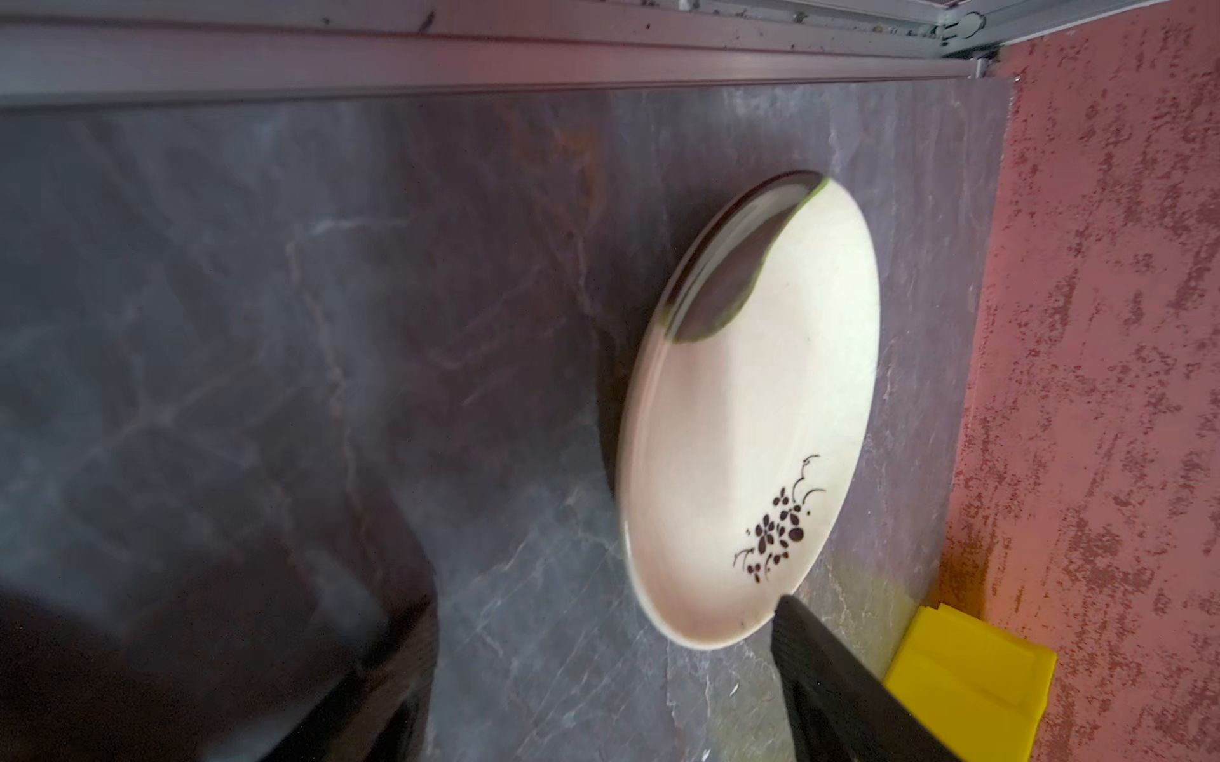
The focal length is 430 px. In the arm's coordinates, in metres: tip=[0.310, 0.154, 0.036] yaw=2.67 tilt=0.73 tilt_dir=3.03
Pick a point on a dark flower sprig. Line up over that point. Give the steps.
Dark flower sprig: pixel (767, 534)
Spot straight below the gripper: (541, 559)
Offset right in the picture ≈ 0.106 m
Offset up in the picture ≈ -0.031 m, ignoring height (the point only appears above the landing spot because of the viewpoint)
Picture right, in the arm's axes = (cos(yaw), sin(yaw)) = (cos(2.67), sin(2.67)) = (-0.891, 0.454)
Picture up, in the arm's axes = (-sin(yaw), cos(yaw)) = (-0.454, -0.891)
Move = offset right * picture right + offset up * picture up = 0.106 * (-0.891, 0.454) + (-0.031) * (-0.454, -0.891) = (-0.080, 0.076) m
New position = tip + move = (0.310, 0.154) + (-0.080, 0.076) = (0.230, 0.230) m
Length of the move = sqrt((-0.080)^2 + 0.076^2) = 0.110 m
Lined up to begin with (within 0.02 m)? 0.110 >= 0.02, so no
